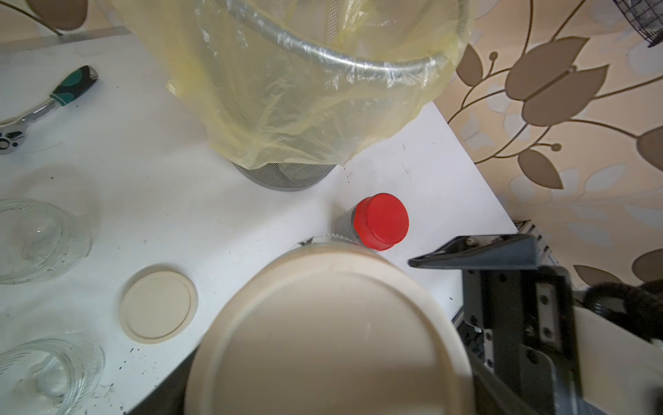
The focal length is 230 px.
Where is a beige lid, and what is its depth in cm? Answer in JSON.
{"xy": [330, 338], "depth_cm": 7.1}
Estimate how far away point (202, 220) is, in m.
0.343
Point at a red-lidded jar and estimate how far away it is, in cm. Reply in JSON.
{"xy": [374, 223], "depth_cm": 29.0}
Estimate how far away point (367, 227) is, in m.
0.288
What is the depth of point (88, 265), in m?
0.288
